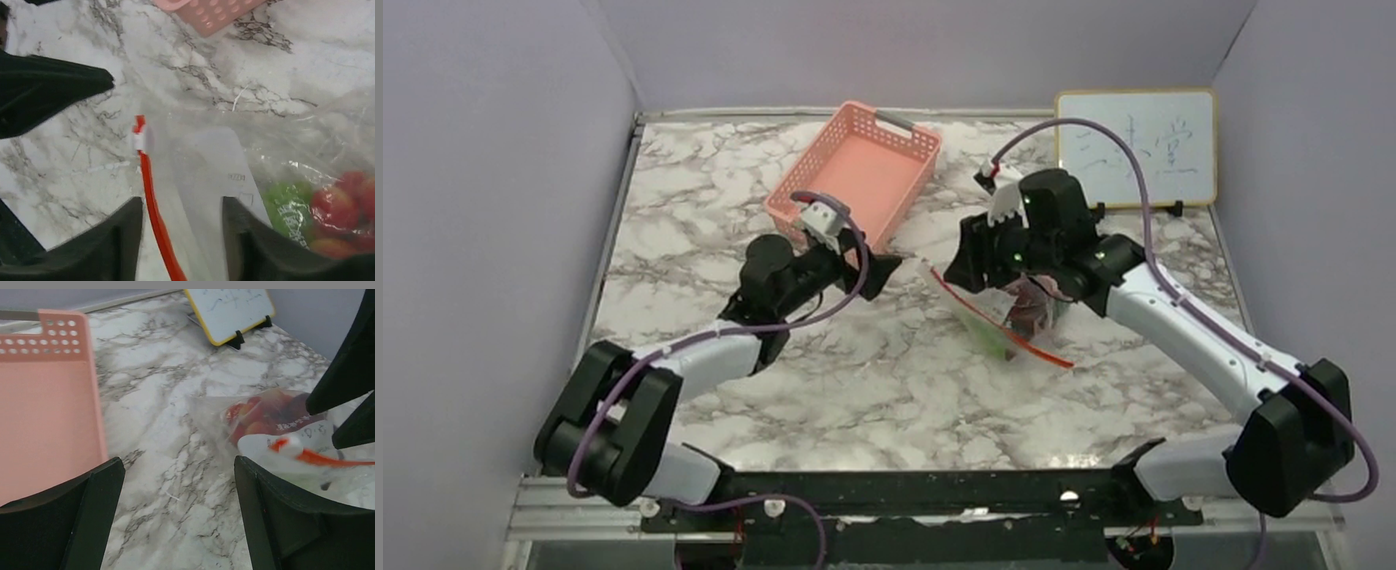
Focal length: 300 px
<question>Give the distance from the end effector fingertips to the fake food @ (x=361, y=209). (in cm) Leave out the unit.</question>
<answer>19.7</answer>
